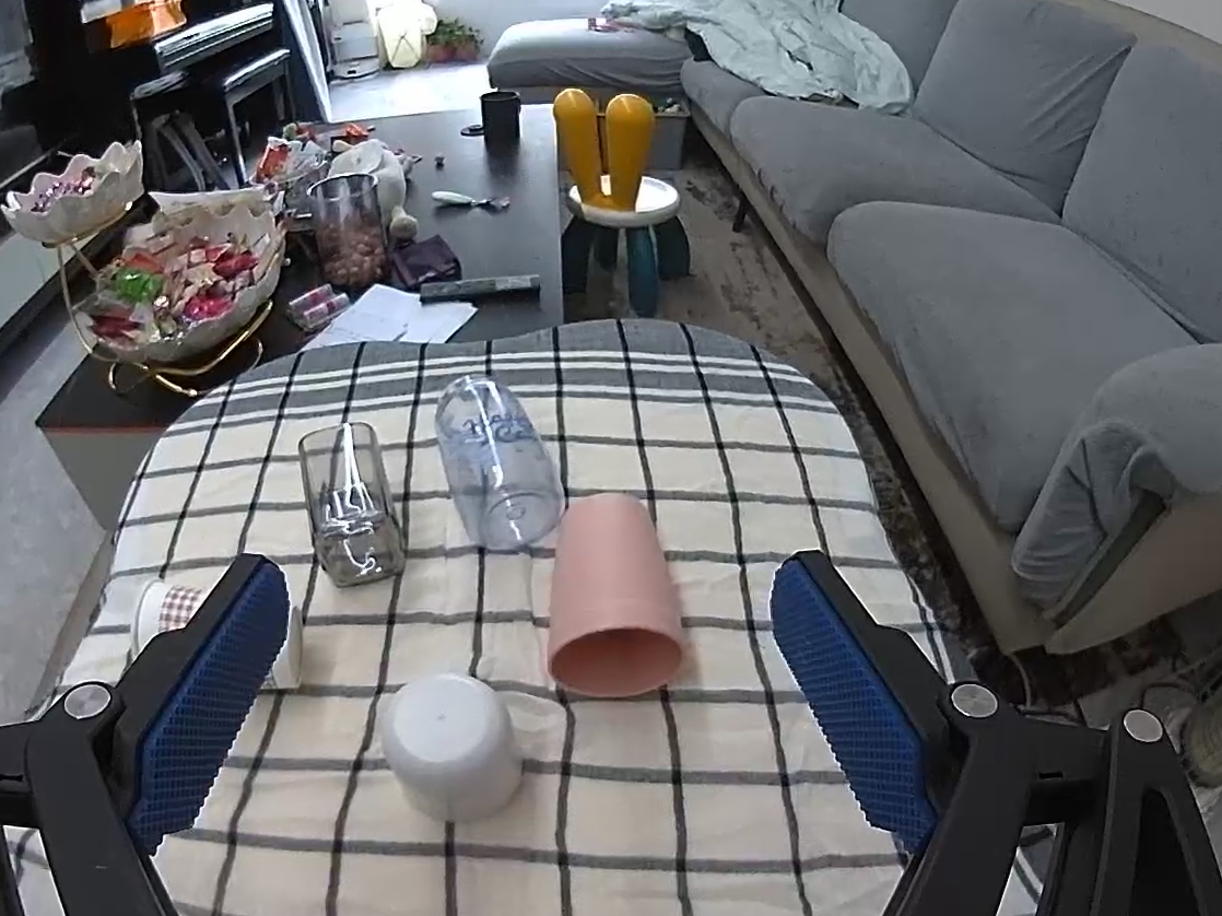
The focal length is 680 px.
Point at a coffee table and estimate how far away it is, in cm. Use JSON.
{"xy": [508, 237], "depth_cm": 103.5}
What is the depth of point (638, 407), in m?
0.550
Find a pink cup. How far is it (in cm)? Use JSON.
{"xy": [614, 598], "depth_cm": 33.1}
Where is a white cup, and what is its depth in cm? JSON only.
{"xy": [453, 743], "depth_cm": 27.7}
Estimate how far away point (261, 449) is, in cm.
53.5
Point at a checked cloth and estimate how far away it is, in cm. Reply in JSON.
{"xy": [629, 862], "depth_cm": 27.2}
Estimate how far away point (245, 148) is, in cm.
275.8
